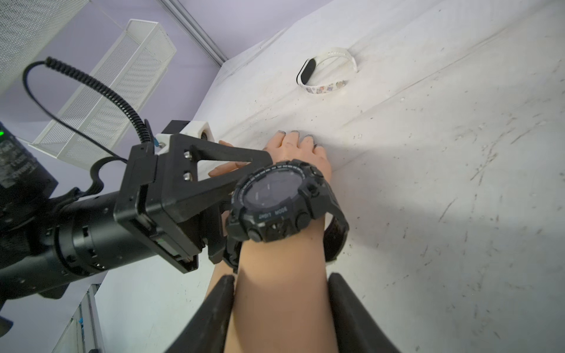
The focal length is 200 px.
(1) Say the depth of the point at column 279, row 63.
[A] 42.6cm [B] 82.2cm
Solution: [A] 42.6cm
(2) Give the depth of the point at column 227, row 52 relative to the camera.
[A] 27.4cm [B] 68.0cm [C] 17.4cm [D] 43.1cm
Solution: [B] 68.0cm
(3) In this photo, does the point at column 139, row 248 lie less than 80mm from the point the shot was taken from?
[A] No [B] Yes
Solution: [A] No
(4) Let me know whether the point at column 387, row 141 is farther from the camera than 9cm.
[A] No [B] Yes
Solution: [B] Yes
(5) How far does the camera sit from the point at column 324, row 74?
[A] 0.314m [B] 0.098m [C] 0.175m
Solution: [A] 0.314m
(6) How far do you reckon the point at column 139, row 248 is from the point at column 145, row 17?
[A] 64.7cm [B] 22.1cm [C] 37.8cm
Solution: [A] 64.7cm
